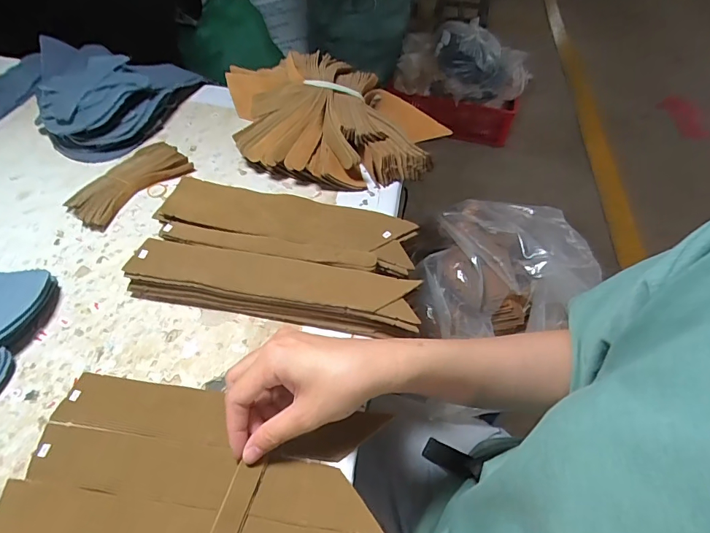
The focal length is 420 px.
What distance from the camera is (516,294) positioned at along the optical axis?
677mm

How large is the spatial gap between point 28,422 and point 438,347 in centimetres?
30.4

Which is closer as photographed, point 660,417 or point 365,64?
point 660,417

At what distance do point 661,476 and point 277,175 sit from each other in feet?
1.402

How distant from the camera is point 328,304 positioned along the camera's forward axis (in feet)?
1.142

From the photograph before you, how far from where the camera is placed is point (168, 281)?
1.170 feet

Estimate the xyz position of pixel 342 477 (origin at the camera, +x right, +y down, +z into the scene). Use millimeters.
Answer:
(-9, 147, 297)

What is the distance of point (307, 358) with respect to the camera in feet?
0.918

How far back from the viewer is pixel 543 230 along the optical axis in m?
0.781

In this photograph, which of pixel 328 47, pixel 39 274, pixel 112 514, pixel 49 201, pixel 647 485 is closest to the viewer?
pixel 647 485

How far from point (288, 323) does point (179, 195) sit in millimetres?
171

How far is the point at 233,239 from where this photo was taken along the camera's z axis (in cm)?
38.4

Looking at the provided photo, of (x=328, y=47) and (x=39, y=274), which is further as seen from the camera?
(x=328, y=47)

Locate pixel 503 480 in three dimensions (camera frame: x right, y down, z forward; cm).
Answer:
(8.2, 11.8, 23.4)

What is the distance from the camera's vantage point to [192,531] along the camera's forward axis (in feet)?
0.886

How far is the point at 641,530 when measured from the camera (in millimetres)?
161

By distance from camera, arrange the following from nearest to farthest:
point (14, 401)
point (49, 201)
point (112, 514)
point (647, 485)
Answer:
point (647, 485), point (112, 514), point (14, 401), point (49, 201)

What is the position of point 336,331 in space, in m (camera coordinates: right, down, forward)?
(-0.017, 0.057, 0.370)

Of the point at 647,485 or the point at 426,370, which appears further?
the point at 426,370

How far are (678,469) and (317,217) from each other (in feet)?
1.034

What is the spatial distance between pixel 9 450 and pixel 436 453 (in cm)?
38.9

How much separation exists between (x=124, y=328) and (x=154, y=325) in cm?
2.5

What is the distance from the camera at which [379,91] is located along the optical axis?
1.705 feet
